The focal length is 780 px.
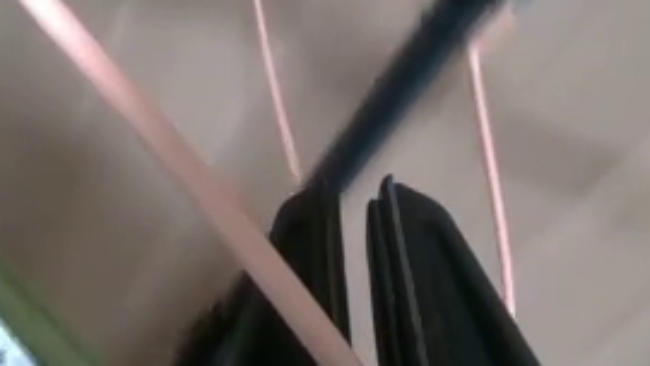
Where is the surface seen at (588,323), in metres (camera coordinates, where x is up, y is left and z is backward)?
(-0.163, -0.301, -0.902)

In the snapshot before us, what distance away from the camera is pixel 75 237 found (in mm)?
779

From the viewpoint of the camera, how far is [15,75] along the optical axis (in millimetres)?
618

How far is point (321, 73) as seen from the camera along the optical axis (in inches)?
25.43

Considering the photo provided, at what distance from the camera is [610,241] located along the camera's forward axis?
32.27 inches

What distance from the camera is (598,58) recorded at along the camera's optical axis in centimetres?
64.6

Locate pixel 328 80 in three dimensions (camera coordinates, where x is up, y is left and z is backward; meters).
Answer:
(0.082, -0.002, -0.653)

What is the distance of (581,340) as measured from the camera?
925 millimetres

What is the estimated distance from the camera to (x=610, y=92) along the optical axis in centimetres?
67.5

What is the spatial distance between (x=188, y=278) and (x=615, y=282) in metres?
0.46

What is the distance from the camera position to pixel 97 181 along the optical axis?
0.72 m

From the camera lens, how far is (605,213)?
0.79 m

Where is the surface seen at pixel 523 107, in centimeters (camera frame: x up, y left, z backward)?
(6.3, -16.9, -68.4)
